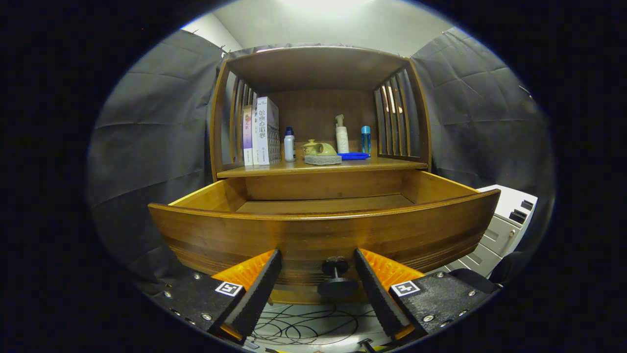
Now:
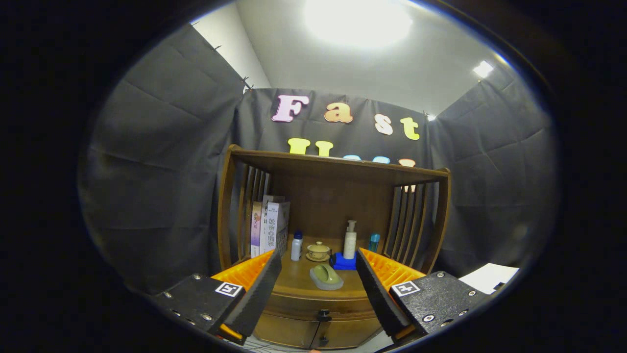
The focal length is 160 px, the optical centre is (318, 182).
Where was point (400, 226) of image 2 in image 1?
[387, 118]
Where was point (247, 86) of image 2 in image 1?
[224, 52]
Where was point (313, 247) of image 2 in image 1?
[305, 144]
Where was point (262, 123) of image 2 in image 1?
hidden
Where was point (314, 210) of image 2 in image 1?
[302, 116]
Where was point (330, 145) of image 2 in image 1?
hidden
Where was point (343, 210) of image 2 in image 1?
[330, 113]
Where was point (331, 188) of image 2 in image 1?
[315, 96]
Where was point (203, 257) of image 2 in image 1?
hidden
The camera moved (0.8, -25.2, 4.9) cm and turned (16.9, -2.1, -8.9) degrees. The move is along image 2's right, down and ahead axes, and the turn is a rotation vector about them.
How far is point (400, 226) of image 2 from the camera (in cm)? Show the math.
In image 1: (387, 118)
Lens distortion: too large to triangulate
Estimated depth ≈ 51.0 cm
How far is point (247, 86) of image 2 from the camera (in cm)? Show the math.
In image 1: (224, 52)
Lens distortion: too large to triangulate
Estimated depth ≈ 114.9 cm
